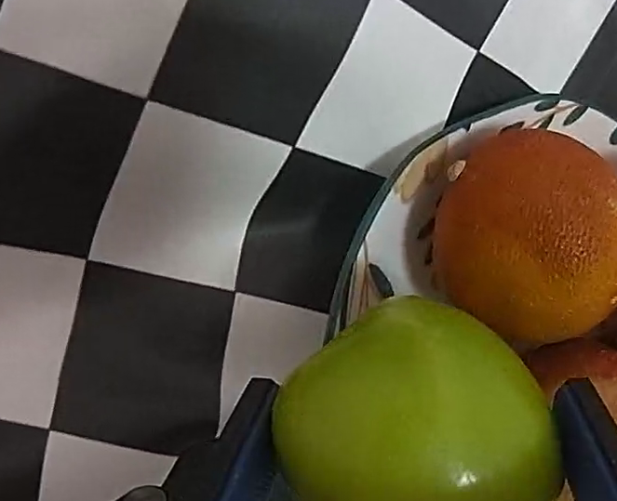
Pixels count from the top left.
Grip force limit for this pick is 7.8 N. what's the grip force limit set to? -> The grip force limit is 7.8 N.
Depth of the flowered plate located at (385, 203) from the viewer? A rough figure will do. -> 6 inches, roughly.
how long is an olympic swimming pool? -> 50 meters
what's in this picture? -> A gripper is at a green apple, with a dish of other fruit on a black-and-white checkered cloth.
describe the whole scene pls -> The view looks down on a checkered black-and-white surface with a white, leaf-patterned dish at the right. The dish holds an orange-colored round fruit and part of a reddish one. A shiny green fruit sits between two dark gripper fingers at the bottom.
